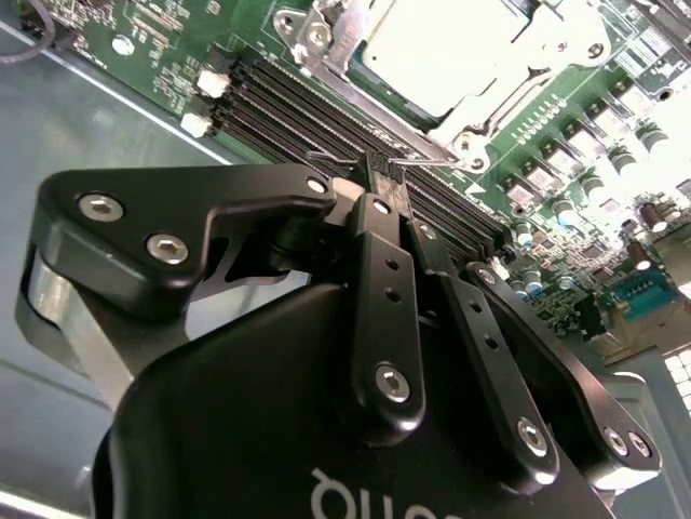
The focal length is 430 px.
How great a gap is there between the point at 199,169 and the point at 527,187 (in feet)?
0.470

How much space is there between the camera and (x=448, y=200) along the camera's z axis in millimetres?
196

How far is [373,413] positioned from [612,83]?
158mm

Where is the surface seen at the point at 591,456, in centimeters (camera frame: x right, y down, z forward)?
(5.1, 4.1, 8.8)

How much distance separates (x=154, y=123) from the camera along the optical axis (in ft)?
0.611

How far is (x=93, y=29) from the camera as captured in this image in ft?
0.565

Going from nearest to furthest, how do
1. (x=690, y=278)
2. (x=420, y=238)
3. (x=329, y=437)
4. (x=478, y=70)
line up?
(x=329, y=437)
(x=420, y=238)
(x=478, y=70)
(x=690, y=278)

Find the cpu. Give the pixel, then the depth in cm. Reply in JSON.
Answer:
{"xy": [454, 49], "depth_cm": 14.9}

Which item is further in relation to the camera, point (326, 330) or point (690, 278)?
point (690, 278)

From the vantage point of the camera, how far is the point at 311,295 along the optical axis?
0.294 feet

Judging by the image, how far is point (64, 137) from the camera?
157 mm

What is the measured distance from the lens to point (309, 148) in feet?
0.628

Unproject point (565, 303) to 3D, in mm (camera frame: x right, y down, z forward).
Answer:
(121, 25, 232)

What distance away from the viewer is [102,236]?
0.068 metres

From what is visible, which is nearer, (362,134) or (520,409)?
(520,409)

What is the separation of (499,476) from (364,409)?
2.8cm

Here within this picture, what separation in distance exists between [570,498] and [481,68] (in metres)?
0.136

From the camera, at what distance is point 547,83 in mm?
154
